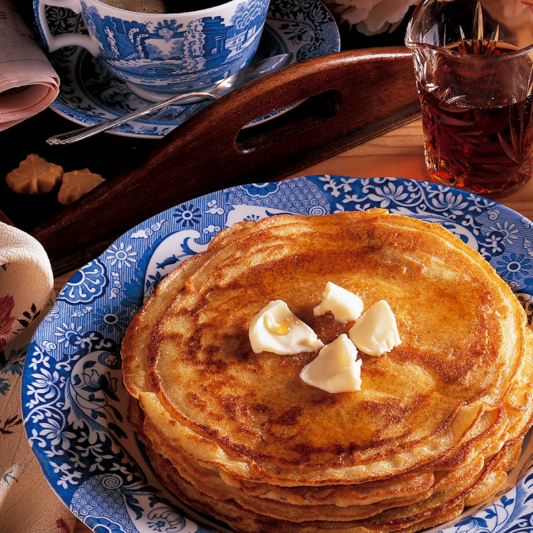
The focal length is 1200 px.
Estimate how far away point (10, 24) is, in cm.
63.9
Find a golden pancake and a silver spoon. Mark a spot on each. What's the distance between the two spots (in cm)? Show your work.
Golden pancake: at (312, 432), depth: about 45.3 cm
Silver spoon: at (209, 94), depth: about 62.4 cm
Gap in the image plane: about 16.3 cm
Depth gap = 62.4 - 45.3 = 17.1 cm
Straight-line distance = sqrt(gap in the image plane^2 + depth gap^2) = sqrt(16.3^2 + 17.1^2) = 23.6 cm
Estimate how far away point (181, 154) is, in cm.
57.0
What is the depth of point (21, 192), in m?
0.583
